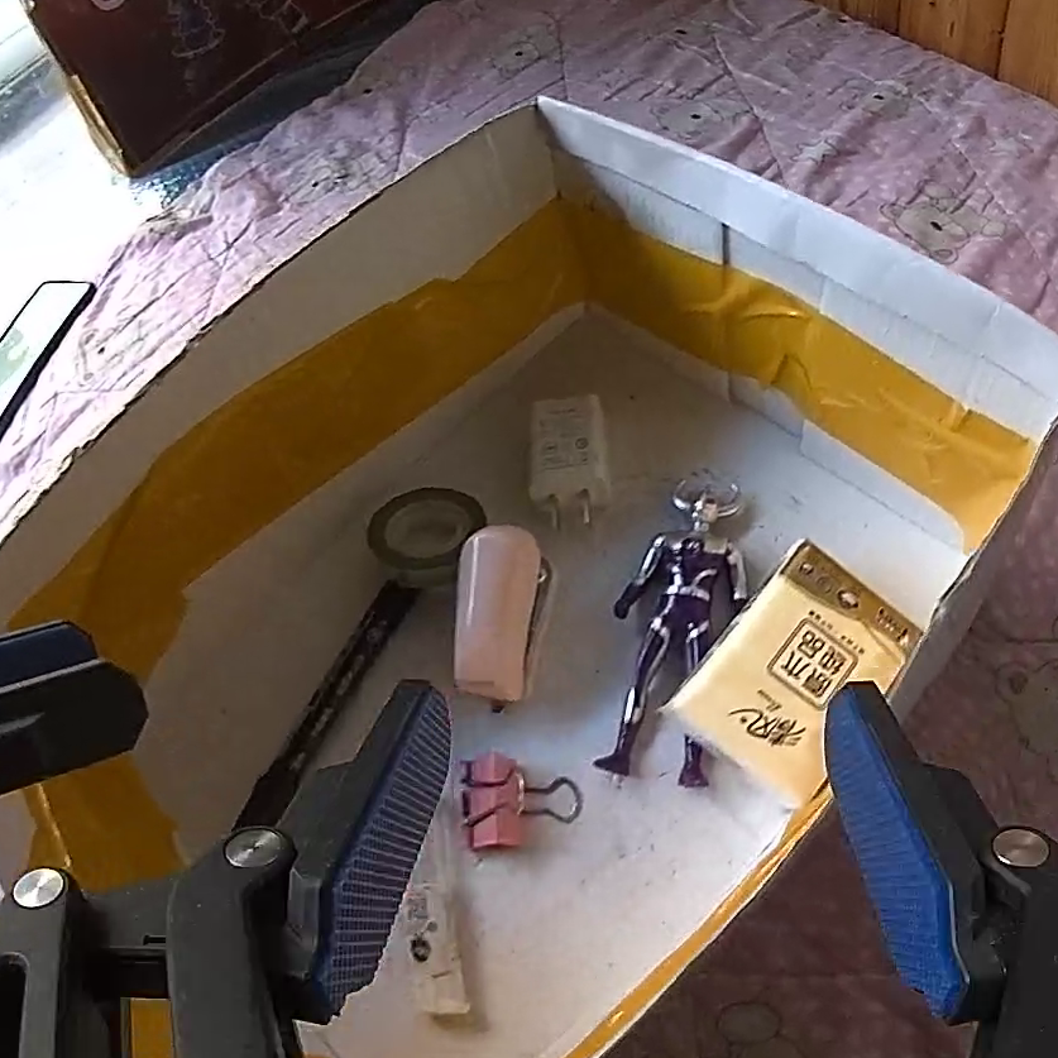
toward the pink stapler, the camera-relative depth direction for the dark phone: closer
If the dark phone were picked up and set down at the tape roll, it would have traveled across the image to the right.
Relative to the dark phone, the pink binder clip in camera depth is closer.
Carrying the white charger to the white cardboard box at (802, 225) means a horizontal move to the right in the frame.
